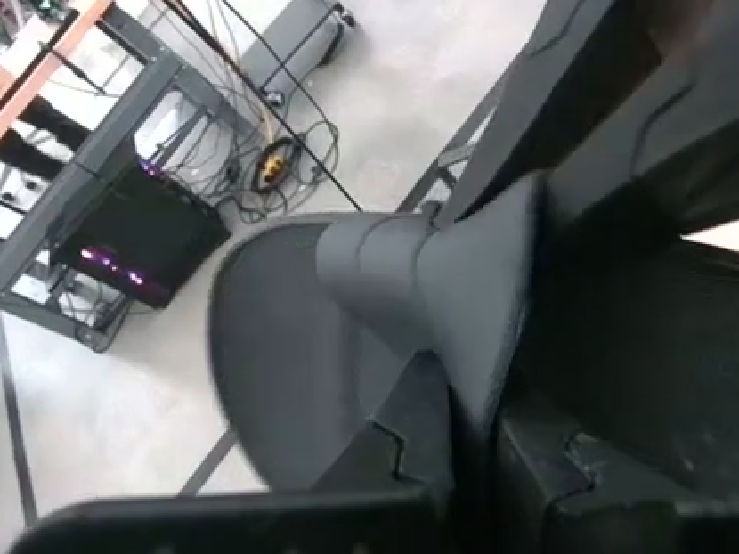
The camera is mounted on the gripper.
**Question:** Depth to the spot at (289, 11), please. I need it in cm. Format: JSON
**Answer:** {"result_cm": 278.4}

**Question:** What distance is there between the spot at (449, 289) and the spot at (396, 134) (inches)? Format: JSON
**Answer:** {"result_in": 81.9}

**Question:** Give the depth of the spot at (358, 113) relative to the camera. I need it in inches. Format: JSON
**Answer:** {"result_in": 91.4}

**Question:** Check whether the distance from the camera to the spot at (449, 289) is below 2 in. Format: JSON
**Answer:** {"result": false}

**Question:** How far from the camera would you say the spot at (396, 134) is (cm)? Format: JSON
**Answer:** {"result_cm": 211.6}

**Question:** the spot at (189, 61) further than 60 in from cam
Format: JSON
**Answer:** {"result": true}

